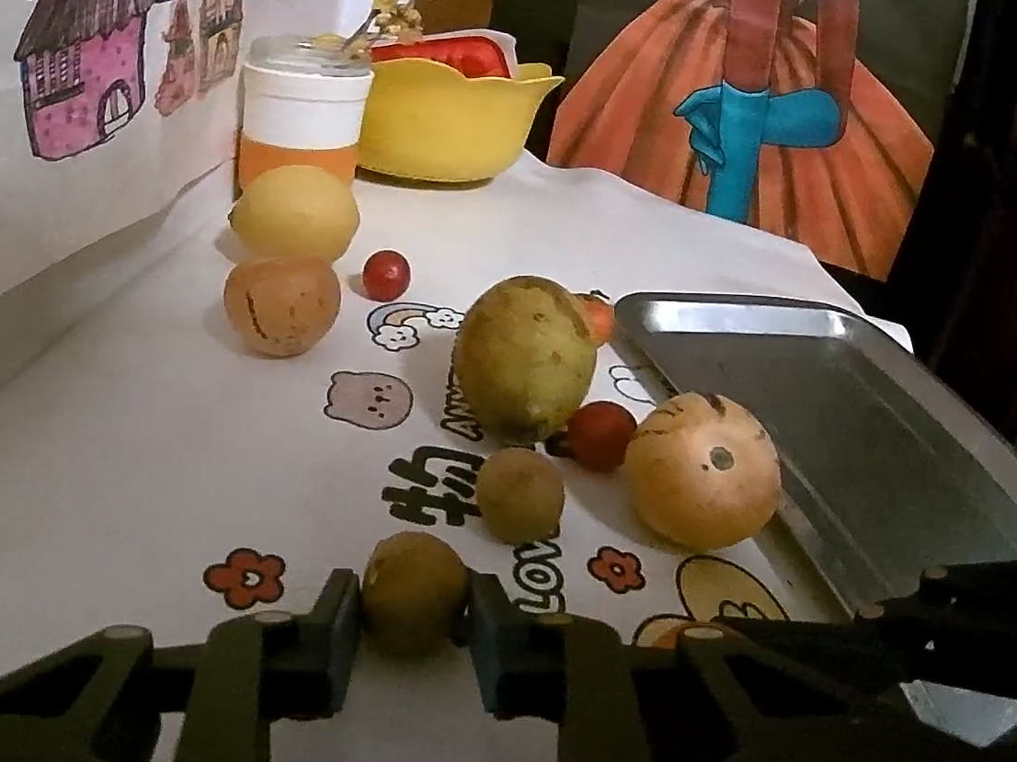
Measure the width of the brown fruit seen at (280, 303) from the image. Roughly 44 mm.
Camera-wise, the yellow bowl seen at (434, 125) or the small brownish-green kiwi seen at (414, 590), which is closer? That's the small brownish-green kiwi.
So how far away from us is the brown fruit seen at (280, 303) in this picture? Somewhere near 249 mm.
